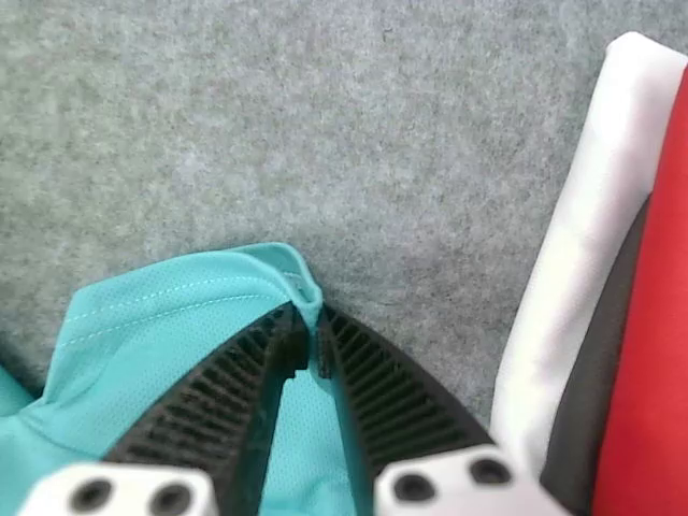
> what depth is the spot at (426, 417) at
A rough figure will do.
4 inches.
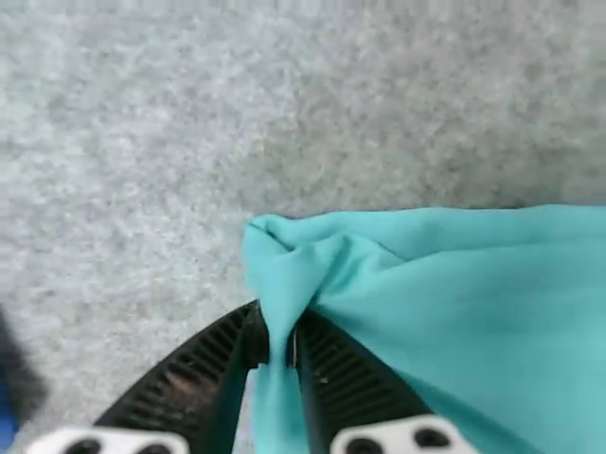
> what depth is the spot at (522, 353) at
A rough figure will do.
5 inches.
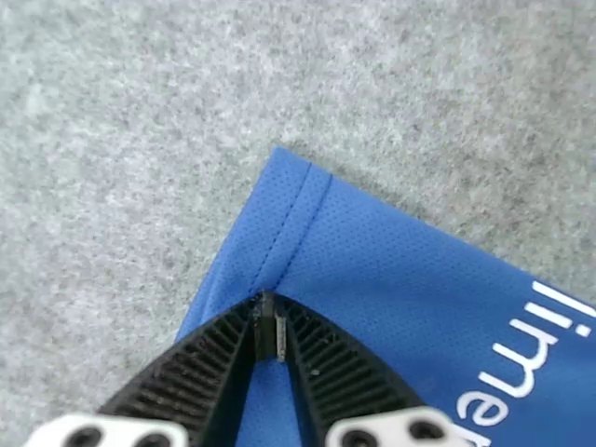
> what depth is the spot at (318, 82) at
A rough figure will do.
4 inches.
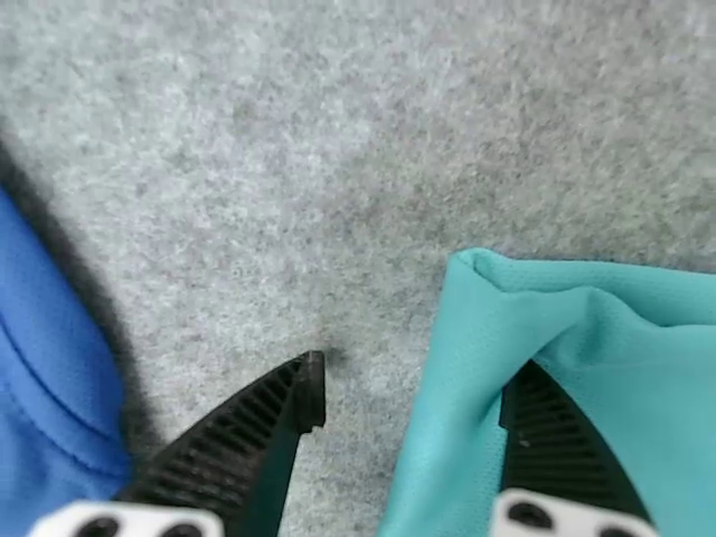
> what depth is the spot at (658, 274) at
A rough figure will do.
4 inches.
